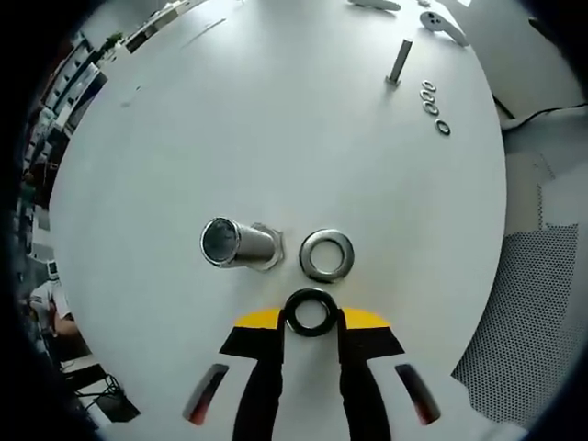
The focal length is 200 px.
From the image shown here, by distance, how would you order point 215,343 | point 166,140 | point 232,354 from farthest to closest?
point 166,140 > point 215,343 > point 232,354

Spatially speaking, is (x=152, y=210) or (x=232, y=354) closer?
(x=232, y=354)

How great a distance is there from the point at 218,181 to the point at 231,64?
171 mm

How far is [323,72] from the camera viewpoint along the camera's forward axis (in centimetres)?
16.0

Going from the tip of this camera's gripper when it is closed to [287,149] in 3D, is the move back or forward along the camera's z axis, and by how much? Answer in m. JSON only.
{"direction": "forward", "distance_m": 0.019}

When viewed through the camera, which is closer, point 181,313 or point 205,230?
point 205,230

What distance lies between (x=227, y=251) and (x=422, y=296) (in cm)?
13.5

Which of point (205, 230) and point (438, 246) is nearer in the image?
point (205, 230)

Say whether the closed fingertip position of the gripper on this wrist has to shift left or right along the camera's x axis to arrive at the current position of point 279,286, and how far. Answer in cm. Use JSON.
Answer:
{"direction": "left", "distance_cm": 1.8}

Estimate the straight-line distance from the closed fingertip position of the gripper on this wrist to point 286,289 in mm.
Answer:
14

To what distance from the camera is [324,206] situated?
135mm

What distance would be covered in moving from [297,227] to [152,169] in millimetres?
165

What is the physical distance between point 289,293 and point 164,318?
12.2 cm

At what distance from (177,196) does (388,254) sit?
0.580 feet

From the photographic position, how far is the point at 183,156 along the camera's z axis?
0.483 ft

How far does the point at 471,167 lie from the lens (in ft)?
0.45

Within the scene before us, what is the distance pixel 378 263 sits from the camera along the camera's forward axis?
0.13 metres

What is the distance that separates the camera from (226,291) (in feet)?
0.42

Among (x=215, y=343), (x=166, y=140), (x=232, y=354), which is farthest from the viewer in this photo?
(x=166, y=140)

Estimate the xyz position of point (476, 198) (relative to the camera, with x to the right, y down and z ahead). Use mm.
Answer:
(158, -23, 133)

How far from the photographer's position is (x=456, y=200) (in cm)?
13.3

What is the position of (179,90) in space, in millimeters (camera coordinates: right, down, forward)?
(-171, -176, 168)

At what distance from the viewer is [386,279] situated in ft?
0.41

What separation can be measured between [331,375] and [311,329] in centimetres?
4.5

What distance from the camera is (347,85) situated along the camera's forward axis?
0.15 meters

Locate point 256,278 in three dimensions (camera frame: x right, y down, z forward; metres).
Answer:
(-0.037, 0.038, 0.128)

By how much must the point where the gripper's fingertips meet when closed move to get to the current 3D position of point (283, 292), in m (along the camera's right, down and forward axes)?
(-0.015, -0.004, 0.002)
